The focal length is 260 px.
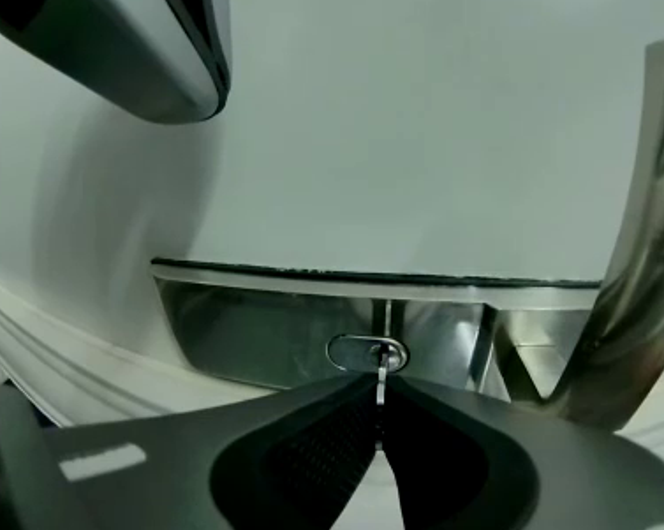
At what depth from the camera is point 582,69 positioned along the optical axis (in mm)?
62

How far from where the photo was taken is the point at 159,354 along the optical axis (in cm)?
18.1

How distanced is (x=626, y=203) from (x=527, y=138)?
64 mm

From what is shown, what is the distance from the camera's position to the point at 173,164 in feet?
0.407

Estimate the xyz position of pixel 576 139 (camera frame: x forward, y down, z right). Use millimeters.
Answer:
(74, -53, 100)

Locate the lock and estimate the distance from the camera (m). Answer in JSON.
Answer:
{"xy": [347, 351], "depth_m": 0.137}

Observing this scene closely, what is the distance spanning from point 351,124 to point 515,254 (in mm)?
92

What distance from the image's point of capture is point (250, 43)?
0.094 m

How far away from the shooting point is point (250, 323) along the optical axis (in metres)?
0.137

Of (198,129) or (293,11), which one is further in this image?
(198,129)

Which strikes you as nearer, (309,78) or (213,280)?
(309,78)

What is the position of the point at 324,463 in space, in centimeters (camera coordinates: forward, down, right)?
(7.3, 6.1, -0.5)

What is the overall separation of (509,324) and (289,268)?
0.112 meters

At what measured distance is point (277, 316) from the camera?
13.0 centimetres

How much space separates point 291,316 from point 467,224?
90mm

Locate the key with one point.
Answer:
[383,372]

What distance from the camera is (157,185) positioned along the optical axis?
0.131 m

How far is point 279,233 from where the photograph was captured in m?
0.125
